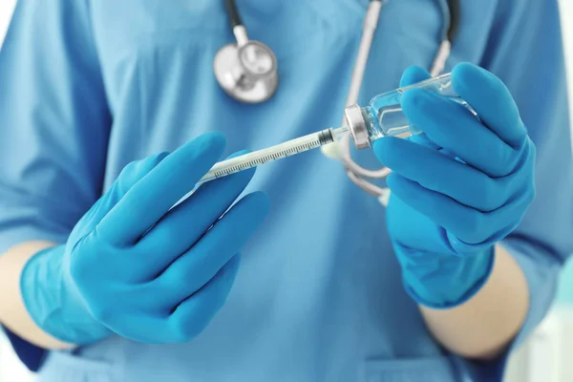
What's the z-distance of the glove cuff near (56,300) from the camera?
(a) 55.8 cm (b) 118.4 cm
a

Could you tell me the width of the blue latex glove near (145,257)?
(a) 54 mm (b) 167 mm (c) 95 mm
c

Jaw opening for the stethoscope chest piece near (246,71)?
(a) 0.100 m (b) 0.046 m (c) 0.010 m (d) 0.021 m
b

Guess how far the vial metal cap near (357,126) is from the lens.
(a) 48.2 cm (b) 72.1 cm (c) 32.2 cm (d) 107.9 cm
a

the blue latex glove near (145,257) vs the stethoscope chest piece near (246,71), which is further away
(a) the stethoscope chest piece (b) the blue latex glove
a

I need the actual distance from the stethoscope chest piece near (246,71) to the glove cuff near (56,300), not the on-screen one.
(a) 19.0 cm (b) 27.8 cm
a

